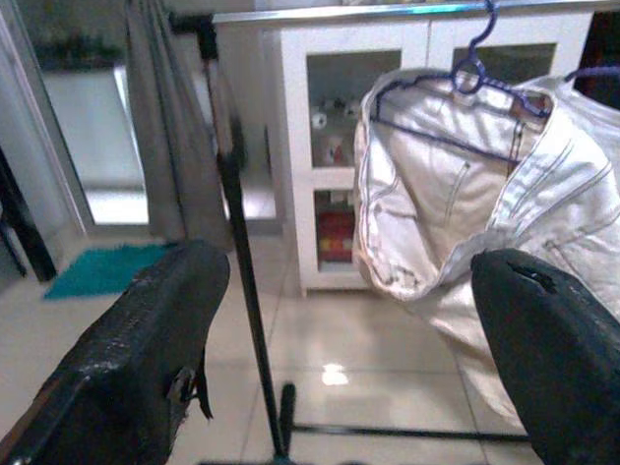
Looking through the camera, the spot at pixel (x=304, y=94) is about 39.0 inches away.
The spot at pixel (x=432, y=136) has a depth from the camera of 20.5 inches.
The z-distance from the camera to the spot at pixel (x=141, y=284) is 2.9 inches.
The z-distance from the camera to the spot at pixel (x=182, y=137) is 50.2 inches.
The distance separating the spot at pixel (x=432, y=136) and the spot at pixel (x=182, y=137) is roughly 37.8 inches.
